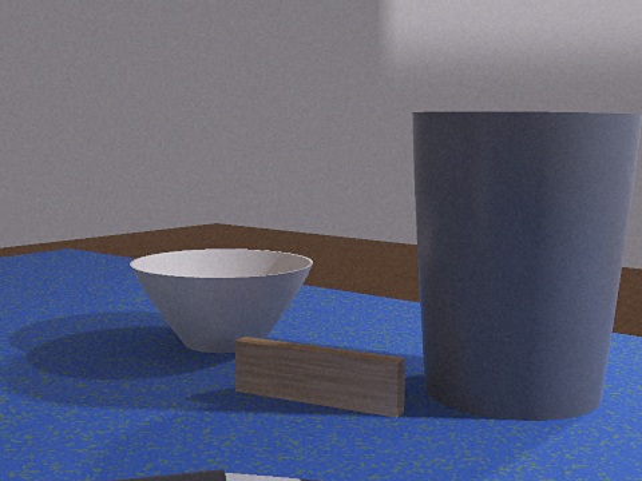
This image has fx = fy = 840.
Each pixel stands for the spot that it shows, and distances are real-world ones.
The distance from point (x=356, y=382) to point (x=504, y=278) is 73 mm.
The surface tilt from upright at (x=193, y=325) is 34 degrees.
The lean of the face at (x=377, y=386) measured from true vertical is 0 degrees.
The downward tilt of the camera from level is 8 degrees.
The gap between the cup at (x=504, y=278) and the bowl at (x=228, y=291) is 69 mm.
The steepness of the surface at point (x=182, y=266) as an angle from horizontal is 62 degrees.
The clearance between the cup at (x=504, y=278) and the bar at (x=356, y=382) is 18 mm.
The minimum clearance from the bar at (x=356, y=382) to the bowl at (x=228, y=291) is 36 mm.
